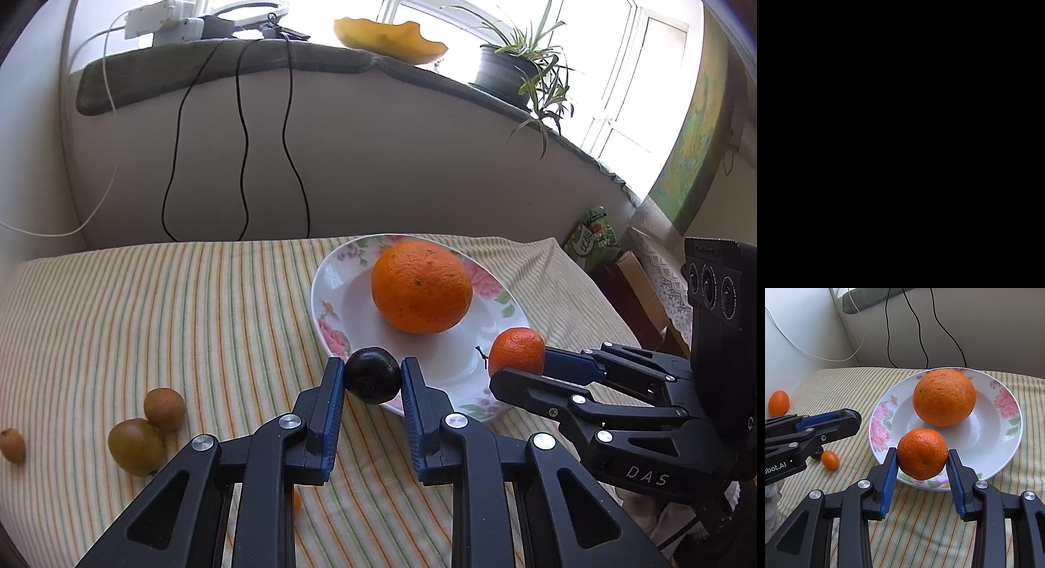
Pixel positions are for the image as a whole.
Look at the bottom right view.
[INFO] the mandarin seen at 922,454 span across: 3.3 cm
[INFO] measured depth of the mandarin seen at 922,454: 10.0 cm
